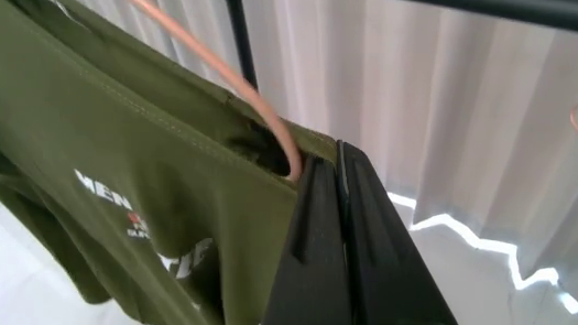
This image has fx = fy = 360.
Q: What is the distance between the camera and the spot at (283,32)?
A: around 4.5ft
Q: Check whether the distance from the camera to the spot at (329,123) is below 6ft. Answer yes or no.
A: yes
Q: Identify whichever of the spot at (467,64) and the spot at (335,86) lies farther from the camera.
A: the spot at (335,86)
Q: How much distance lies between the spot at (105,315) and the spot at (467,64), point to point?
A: around 4.7ft
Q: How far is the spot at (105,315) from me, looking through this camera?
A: around 4.2ft
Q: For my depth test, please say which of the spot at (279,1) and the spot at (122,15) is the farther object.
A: the spot at (122,15)
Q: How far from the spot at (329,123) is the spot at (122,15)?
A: around 4.1ft
